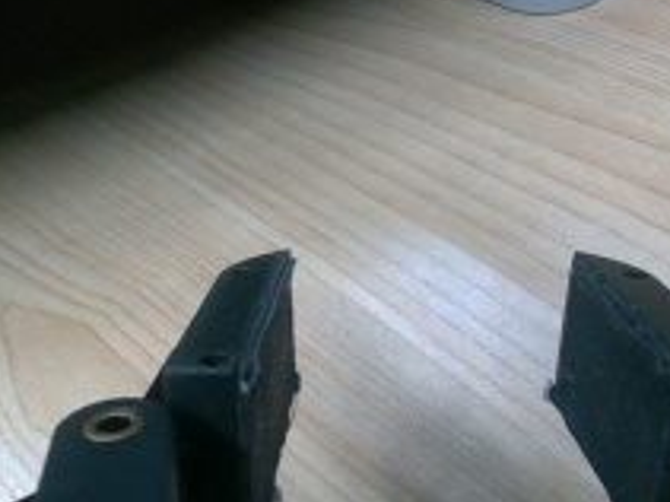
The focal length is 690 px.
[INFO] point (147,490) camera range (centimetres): 5.9
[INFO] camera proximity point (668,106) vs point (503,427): point (503,427)
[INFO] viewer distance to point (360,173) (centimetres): 16.9
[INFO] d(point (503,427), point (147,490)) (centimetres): 8.4
